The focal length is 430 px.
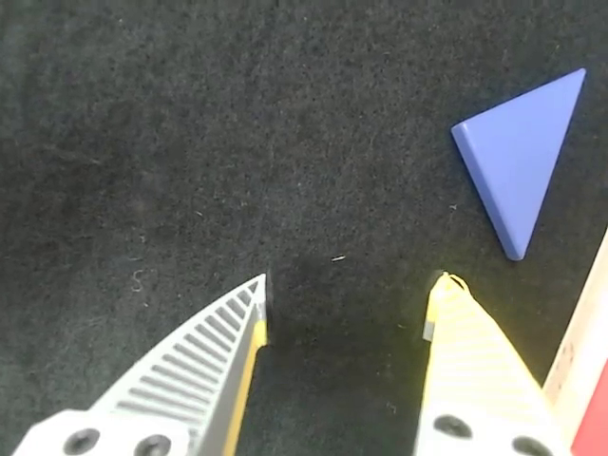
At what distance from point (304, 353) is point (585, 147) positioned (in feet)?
0.389

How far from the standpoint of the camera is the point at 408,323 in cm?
14.2

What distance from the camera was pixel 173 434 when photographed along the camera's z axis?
0.233 feet

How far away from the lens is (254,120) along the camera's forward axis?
14.1cm

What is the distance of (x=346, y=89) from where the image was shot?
0.143 metres

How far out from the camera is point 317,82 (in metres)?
0.143

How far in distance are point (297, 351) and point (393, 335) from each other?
0.105 ft

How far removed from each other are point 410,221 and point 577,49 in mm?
84

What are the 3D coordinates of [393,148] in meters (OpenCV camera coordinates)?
(0.033, -0.025, 0.144)

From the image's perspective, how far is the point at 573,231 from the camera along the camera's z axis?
0.147 m

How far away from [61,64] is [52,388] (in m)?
0.101

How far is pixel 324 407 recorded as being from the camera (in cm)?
14.0

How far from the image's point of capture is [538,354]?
0.478 feet

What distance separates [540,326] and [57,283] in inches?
6.19

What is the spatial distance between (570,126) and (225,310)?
5.14 inches

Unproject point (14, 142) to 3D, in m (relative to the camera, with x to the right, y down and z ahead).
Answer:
(-0.087, -0.025, 0.135)

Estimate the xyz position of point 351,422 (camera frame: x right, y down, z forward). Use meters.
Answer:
(0.019, 0.065, 0.140)

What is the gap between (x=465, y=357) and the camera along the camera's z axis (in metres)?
0.096
